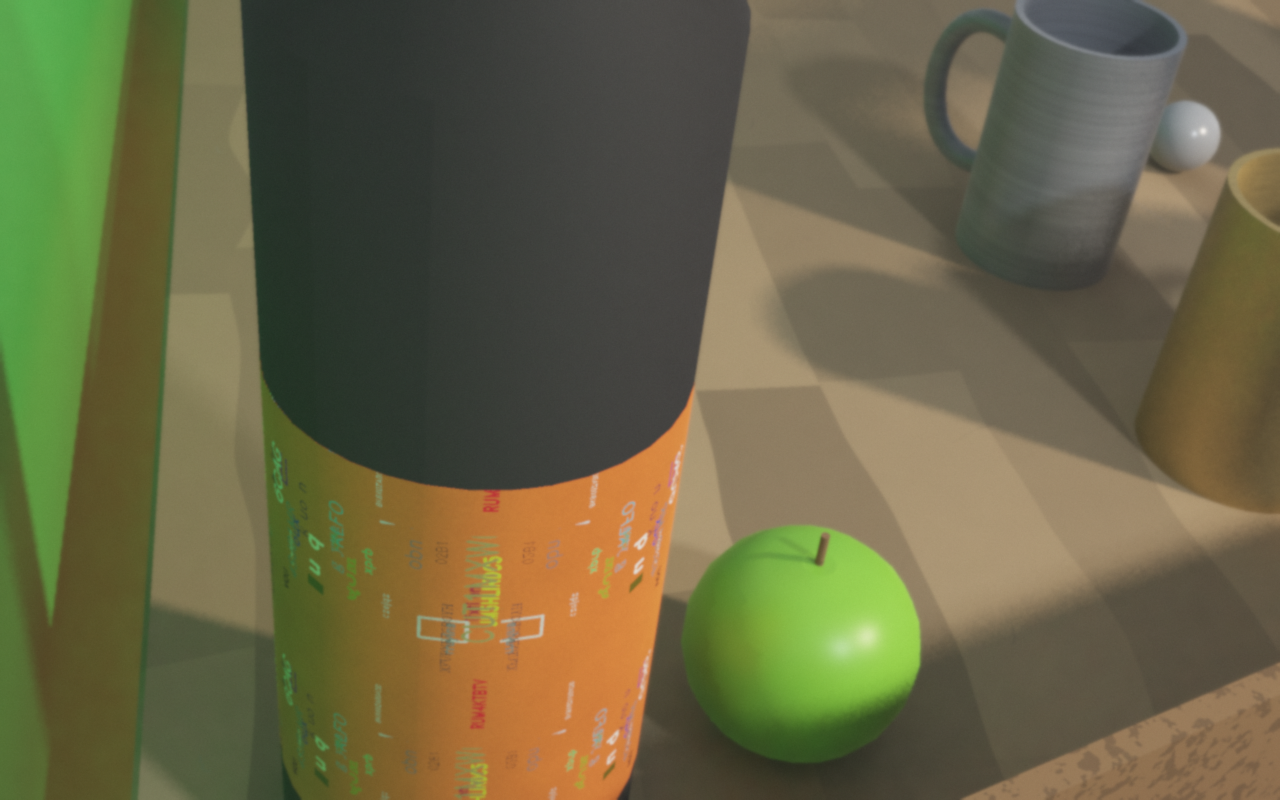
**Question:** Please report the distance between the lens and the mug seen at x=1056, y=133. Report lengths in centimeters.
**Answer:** The mug seen at x=1056, y=133 has a depth from the camera of 61.3 centimeters.

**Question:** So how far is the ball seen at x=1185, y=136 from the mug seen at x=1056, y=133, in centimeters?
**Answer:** The ball seen at x=1185, y=136 and the mug seen at x=1056, y=133 sit about 14.7 centimeters from each other.

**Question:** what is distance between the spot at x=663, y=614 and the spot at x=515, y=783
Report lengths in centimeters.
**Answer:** As the crow flies, the spot at x=663, y=614 to the spot at x=515, y=783 is 14.7 centimeters.

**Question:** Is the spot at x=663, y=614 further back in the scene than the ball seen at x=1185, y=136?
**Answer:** no

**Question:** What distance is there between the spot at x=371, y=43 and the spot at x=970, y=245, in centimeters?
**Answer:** A string stretched from the spot at x=371, y=43 to the spot at x=970, y=245 would measure 46.2 centimeters.

